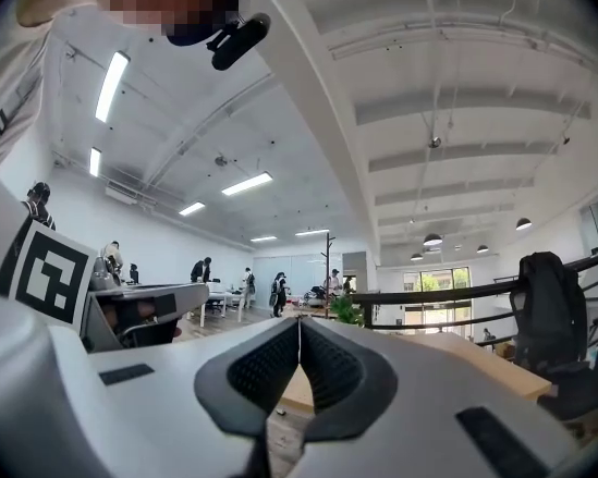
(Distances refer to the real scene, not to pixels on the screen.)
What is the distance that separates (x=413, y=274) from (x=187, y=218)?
939.6 cm

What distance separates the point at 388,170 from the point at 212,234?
20.654 ft

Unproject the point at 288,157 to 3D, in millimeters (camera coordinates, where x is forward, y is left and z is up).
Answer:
(3452, 241, 1825)

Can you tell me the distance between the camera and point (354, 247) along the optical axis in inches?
243.53

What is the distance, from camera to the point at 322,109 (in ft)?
3.06

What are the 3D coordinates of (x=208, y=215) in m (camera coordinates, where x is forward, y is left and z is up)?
(6.029, 3.586, 0.950)

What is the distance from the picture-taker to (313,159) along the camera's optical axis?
11.509 ft

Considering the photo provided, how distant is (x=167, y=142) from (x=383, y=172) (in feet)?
16.35

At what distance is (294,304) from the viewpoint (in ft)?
8.17

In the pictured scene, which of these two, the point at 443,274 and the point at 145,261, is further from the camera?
the point at 443,274

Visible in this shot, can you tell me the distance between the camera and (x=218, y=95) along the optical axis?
183.3 cm

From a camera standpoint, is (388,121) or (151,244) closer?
(388,121)

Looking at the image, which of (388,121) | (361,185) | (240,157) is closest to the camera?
(361,185)

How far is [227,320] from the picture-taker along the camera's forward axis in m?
4.18

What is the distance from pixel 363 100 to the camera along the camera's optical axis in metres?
2.08

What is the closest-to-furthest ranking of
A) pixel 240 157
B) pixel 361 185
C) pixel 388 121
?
pixel 361 185
pixel 388 121
pixel 240 157

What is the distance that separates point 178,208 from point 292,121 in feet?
16.18

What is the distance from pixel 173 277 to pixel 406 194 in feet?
27.34

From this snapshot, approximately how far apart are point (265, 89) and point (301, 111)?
153.3 cm

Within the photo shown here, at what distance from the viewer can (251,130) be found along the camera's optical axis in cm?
271.6

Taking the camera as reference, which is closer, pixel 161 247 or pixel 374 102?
pixel 374 102

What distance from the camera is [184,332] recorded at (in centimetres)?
268.8

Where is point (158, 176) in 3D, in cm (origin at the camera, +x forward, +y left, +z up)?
(353.4, 383.2, 169.4)
